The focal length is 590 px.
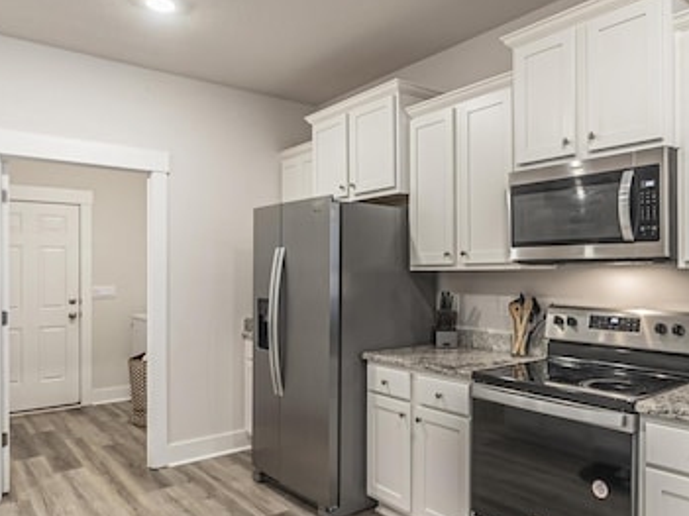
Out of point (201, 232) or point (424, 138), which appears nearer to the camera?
point (424, 138)

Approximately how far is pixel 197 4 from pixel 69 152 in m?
1.34

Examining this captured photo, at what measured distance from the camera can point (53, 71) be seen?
3.98 metres

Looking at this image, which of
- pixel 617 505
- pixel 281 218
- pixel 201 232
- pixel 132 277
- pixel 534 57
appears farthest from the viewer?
pixel 132 277

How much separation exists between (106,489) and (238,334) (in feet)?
4.26

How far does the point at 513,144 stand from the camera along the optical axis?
2644 mm

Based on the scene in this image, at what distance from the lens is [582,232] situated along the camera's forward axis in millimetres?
2276

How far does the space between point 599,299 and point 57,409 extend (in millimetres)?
5432

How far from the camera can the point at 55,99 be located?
3989 millimetres

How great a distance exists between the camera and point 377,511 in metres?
3.26

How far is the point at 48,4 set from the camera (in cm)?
337

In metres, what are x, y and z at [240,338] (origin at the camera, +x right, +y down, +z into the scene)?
(-0.75, 0.61, 4.63)

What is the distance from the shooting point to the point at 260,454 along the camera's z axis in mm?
3833

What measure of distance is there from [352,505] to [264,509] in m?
0.54

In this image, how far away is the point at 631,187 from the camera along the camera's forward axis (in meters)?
2.08

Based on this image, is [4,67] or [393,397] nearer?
[393,397]

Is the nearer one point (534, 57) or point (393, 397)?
point (534, 57)

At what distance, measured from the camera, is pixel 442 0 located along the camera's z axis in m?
3.01

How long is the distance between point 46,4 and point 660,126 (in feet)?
10.2

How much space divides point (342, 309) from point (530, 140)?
1.34 m

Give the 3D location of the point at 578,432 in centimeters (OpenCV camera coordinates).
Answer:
(84, 63, 200)

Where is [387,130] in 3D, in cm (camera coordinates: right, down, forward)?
(27, -74, 346)

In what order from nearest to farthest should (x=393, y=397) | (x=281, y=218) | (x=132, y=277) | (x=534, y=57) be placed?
1. (x=534, y=57)
2. (x=393, y=397)
3. (x=281, y=218)
4. (x=132, y=277)
